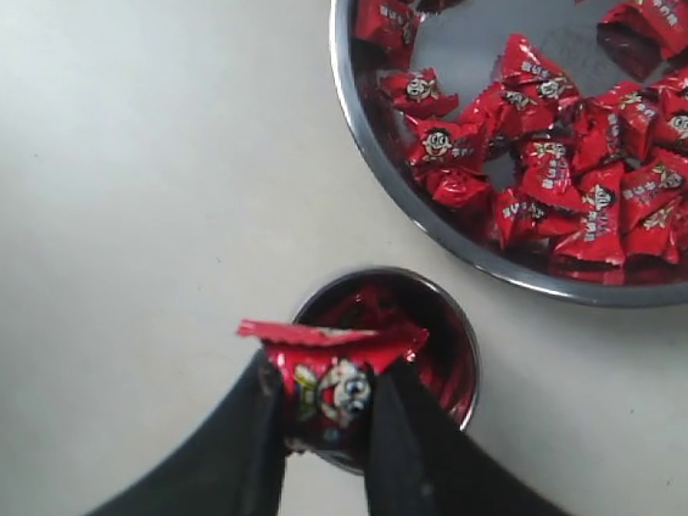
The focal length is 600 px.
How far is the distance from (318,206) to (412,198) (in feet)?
0.188

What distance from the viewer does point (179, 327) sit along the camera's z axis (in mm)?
274

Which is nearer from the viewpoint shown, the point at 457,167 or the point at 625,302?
the point at 625,302

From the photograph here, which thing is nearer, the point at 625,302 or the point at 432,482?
the point at 432,482

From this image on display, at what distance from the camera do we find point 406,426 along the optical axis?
8.8cm

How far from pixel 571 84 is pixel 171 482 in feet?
0.819

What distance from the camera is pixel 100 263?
0.909 feet

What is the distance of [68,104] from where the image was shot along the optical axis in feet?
0.936

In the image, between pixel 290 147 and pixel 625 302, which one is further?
pixel 290 147

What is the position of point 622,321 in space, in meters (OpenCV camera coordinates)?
(0.126, 0.029, 0.277)

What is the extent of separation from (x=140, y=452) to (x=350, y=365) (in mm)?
200

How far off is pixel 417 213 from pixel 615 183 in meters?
0.089

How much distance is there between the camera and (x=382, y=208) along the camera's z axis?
281 millimetres

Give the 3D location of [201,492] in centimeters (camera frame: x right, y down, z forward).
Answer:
(-1.6, 2.7, 7.0)

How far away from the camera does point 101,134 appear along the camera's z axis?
284mm

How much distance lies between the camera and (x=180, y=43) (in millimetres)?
289

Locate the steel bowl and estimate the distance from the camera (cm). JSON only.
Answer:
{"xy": [493, 20], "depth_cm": 29.0}

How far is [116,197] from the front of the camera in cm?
28.0
